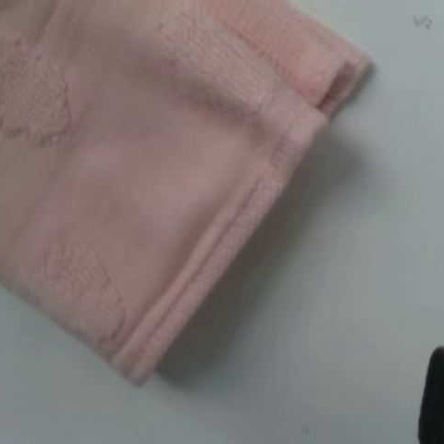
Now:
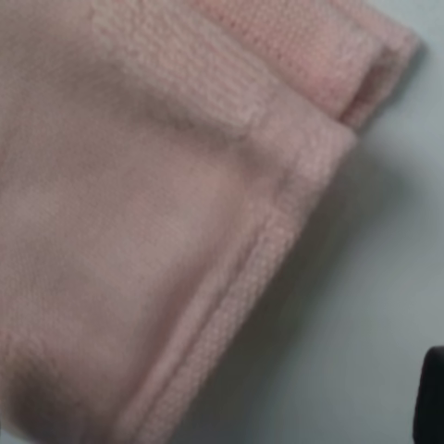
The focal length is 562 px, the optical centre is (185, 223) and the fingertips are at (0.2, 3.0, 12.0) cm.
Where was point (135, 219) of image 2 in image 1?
[173, 169]
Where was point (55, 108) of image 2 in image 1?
[125, 90]
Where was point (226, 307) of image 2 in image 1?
[232, 233]
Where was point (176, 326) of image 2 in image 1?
[196, 245]
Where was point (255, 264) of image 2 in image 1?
[255, 203]
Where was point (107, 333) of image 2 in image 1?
[146, 249]
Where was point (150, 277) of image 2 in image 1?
[181, 209]
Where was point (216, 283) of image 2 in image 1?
[227, 215]
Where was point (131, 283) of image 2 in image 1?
[167, 213]
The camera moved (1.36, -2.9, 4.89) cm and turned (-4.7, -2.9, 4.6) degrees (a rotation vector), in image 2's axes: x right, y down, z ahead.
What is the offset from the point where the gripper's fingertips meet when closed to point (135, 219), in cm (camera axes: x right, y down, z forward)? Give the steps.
Match in image 1: (173, 169)
Lens distortion: small
With the camera's turn undone = (173, 169) rotated by (4.7, 2.9, -4.6) degrees = (195, 122)
Parallax in y = 122 - 219 = -97 px
Pixels from centre = 122 - 223 = -101 px
Depth = (focal length × move down - pixels from centre × move ahead) / parallax = (562 × (-2.9) - (-101) × 4.89) / (-97) = (-1629.8 - (-493.89)) / (-97) = -1135.91 / (-97) = 11.7 cm
Right of the camera = (x - centre x) × depth / focal length = (135 - 185) × 11.7 / 562 = -1.0 cm
Down from the camera = (y - centre y) × depth / focal length = (219 - 223) × 11.7 / 562 = -0.1 cm
From the fingertips = (right, down, depth) - fingertips = (-1.0, -0.1, 11.7) - (0.2, 3.0, 12.0) = (-1.2, -3.1, -0.3) cm
Between the fingers? no
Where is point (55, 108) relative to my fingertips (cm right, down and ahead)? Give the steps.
Match in image 1: (125, 90)
Lens distortion: small
With the camera's turn undone = (125, 90) rotated by (4.7, 2.9, -4.6) degrees = (140, 45)
Parallax in x = 140 - 55 = 85 px
Pixels from centre = 140 - 185 = -45 px
Depth = (focal length × move right - pixels from centre × move ahead) / parallax = (562 × 1.36 - (-45) × 4.89) / 85 = (764.32 - (-220.05)) / 85 = 984.37 / 85 = 11.6 cm
Right of the camera = (x - centre x) × depth / focal length = (55 - 185) × 11.6 / 562 = -2.7 cm
Down from the camera = (y - centre y) × depth / focal length = (108 - 223) × 11.6 / 562 = -2.4 cm
From the fingertips = (right, down, depth) - fingertips = (-2.7, -2.4, 11.6) - (0.2, 3.0, 12.0) = (-2.9, -5.4, -0.4) cm
Between the fingers? no
